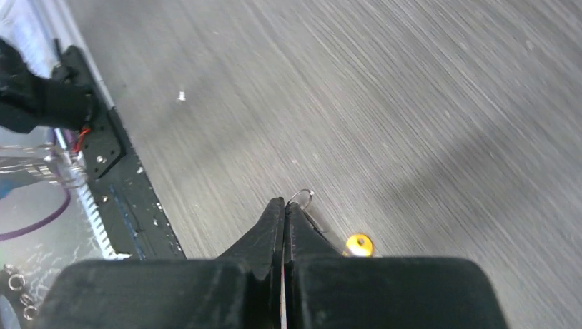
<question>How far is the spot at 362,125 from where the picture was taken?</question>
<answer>Estimated at 10.7 inches.</answer>
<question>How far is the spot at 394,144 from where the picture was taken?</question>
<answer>Estimated at 10.2 inches.</answer>
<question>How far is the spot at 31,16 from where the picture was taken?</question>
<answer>Estimated at 20.2 inches.</answer>
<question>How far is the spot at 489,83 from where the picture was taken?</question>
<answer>Estimated at 9.1 inches.</answer>
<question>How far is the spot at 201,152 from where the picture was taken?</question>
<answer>Estimated at 13.7 inches.</answer>
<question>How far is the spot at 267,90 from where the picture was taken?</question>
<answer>Estimated at 12.3 inches.</answer>
